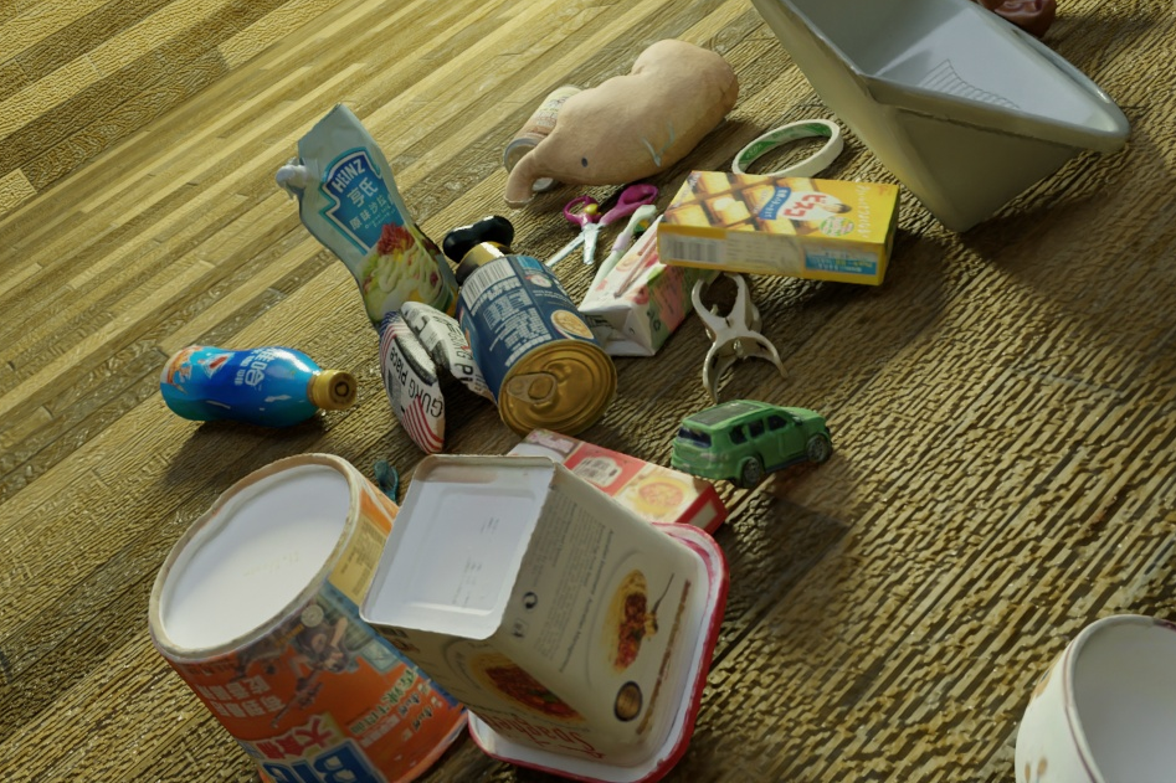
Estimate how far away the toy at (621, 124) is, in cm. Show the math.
Opposite edges: (504, 199), (731, 66)
Real span: about 23.0 cm
Apparent span = sqrt((731 - 504)^2 + (199 - 66)^2) = 263 px
Focal length: about 1140 px
Distance = focal length * real span / apparent span = 1140 * 23.0 / 263 = 99.7 cm
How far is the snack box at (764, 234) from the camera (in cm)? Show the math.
Opposite edges: (663, 213), (893, 236)
Real span: about 14.8 cm
Apparent span = sqrt((893 - 663)^2 + (236 - 213)^2) = 231 px
Distance = focal length * real span / apparent span = 1140 * 14.8 / 231 = 73.0 cm
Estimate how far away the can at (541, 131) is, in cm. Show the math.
Opposite edges: (566, 84), (534, 193)
Real span: about 10.9 cm
Apparent span = sqrt((566 - 534)^2 + (193 - 84)^2) = 114 px
Distance = focal length * real span / apparent span = 1140 * 10.9 / 114 = 109.0 cm
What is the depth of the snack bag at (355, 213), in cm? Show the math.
Opposite edges: (326, 113), (448, 312)
Real span: about 18.2 cm
Apparent span = sqrt((448 - 326)^2 + (312 - 113)^2) = 233 px
Distance = focal length * real span / apparent span = 1140 * 18.2 / 233 = 89.0 cm
